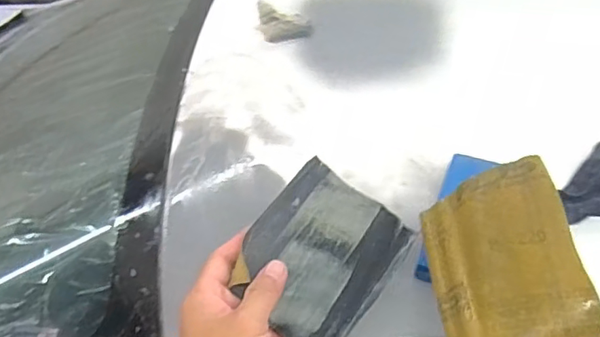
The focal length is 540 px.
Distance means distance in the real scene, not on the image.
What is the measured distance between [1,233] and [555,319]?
580 millimetres

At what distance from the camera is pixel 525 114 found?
2.041 ft

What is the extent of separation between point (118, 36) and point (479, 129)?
0.65 m

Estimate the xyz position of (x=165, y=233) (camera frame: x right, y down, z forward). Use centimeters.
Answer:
(-14.1, 6.9, 56.1)

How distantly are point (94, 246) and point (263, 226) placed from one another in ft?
0.82

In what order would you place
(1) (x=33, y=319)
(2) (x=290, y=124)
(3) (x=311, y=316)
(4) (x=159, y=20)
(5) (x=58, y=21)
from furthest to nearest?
(5) (x=58, y=21)
(4) (x=159, y=20)
(2) (x=290, y=124)
(1) (x=33, y=319)
(3) (x=311, y=316)

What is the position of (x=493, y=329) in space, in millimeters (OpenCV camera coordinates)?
(121, 101, 340)

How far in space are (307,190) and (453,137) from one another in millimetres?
233

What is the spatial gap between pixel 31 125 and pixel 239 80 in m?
0.33

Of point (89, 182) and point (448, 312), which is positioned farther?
point (89, 182)

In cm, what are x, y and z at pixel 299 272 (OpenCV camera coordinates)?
(-0.1, 7.8, 40.1)

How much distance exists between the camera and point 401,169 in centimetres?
56.2

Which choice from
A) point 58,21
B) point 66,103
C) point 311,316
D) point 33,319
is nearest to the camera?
point 311,316

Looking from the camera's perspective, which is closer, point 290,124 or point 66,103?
point 290,124

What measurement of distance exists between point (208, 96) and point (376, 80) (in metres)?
0.22

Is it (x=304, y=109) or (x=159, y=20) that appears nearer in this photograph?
(x=304, y=109)

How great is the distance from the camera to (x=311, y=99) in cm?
66.1

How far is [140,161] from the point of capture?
64.5cm

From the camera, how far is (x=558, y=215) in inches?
14.35

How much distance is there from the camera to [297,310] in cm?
38.7

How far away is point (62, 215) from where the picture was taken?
0.61 m

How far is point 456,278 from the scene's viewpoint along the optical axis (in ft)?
1.24

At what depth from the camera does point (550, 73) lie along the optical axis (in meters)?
0.68
